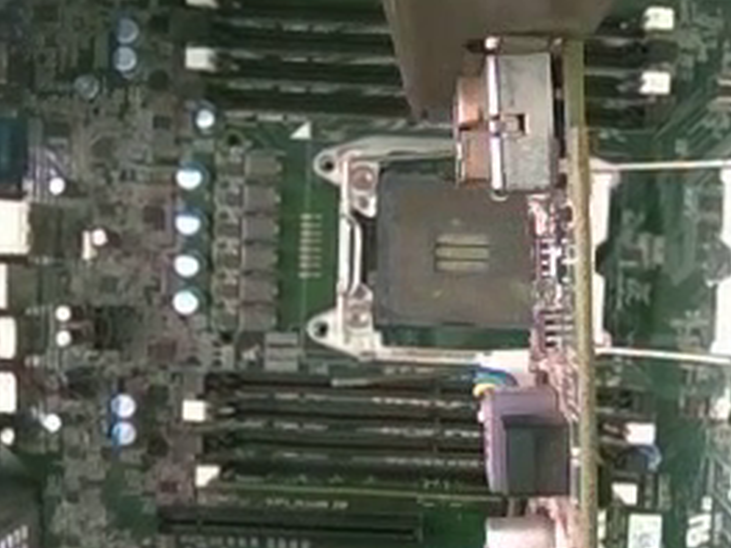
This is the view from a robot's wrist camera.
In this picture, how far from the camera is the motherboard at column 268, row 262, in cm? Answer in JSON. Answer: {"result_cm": 37.5}
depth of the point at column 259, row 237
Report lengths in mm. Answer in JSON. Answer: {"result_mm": 375}
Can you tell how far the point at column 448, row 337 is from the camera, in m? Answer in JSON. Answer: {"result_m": 0.372}
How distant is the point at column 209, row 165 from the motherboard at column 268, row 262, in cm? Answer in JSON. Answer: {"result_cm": 3.8}
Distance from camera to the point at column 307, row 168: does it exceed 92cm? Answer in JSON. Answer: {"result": false}
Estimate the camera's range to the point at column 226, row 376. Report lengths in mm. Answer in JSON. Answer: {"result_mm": 372}
